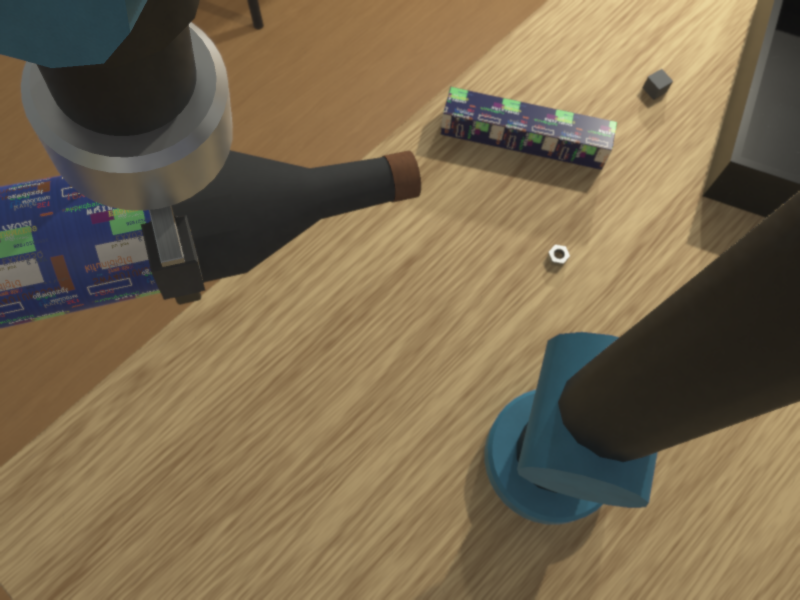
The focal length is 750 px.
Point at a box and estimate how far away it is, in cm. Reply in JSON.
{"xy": [528, 128], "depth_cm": 81.1}
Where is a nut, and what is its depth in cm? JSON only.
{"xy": [561, 251], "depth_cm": 80.0}
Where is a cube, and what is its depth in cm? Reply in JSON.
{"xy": [657, 84], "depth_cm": 85.9}
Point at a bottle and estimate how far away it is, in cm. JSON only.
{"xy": [226, 220], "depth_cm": 40.8}
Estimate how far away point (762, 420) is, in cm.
74.3
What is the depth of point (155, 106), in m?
0.280
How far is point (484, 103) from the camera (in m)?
0.822
